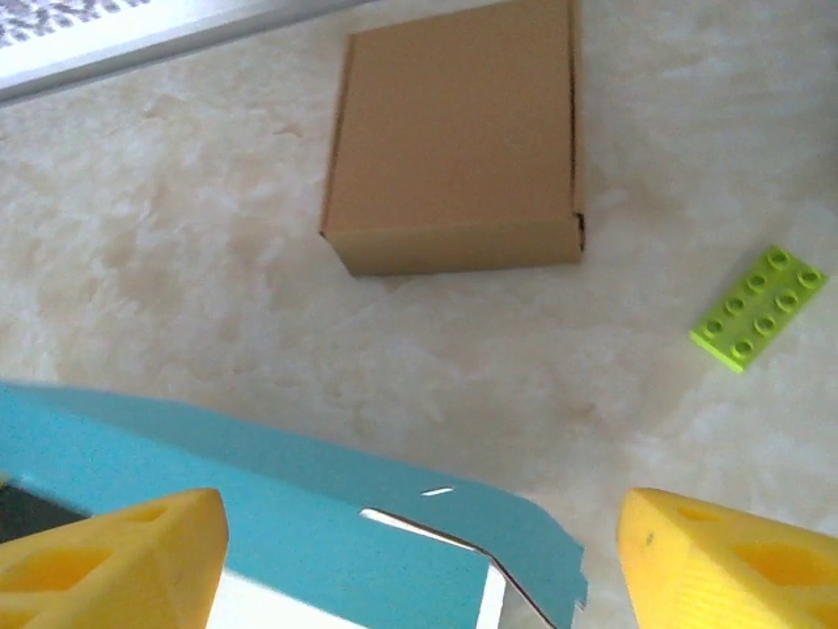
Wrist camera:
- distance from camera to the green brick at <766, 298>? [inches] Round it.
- 10 in
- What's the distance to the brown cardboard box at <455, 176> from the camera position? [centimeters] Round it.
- 29 cm
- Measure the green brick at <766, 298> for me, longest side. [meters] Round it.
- 0.06 m
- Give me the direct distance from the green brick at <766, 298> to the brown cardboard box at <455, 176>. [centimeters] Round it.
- 17 cm
